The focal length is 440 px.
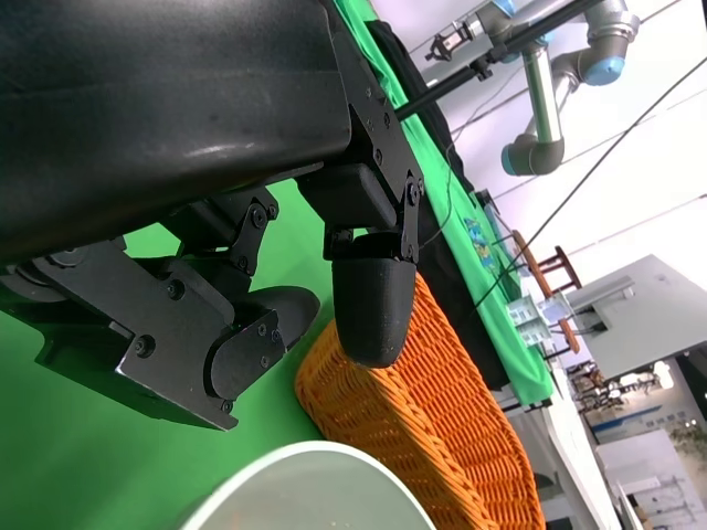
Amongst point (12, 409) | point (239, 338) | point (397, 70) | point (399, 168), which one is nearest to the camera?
point (239, 338)

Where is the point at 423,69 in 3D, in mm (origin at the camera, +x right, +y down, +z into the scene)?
(193, -605, 1319)

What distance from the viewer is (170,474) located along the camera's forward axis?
211mm

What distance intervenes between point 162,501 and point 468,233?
0.81 m

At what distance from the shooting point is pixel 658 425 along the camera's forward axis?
4818mm

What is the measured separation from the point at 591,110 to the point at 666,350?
1012 mm

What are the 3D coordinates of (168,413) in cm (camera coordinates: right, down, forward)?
(-3.9, 3.0, 8.6)

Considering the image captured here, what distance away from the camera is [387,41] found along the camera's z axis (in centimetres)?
99.7

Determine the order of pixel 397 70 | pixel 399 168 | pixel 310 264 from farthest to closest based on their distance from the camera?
1. pixel 397 70
2. pixel 310 264
3. pixel 399 168

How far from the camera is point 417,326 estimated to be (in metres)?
0.43

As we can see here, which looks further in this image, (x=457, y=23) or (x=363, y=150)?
(x=457, y=23)

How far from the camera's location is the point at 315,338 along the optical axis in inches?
14.94

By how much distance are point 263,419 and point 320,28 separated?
0.26 meters

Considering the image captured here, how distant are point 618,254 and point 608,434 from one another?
417.3 cm

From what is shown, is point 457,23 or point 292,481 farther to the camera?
point 457,23

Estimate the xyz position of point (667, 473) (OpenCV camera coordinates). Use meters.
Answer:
(3.532, 2.384, 4.899)

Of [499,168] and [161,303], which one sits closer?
[161,303]

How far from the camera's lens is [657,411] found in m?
4.79

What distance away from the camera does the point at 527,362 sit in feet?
2.90

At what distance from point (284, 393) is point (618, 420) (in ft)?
18.91

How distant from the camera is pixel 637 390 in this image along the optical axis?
478.0 centimetres

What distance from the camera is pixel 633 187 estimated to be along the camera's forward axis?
5.583 ft

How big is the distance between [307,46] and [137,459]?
0.673ft
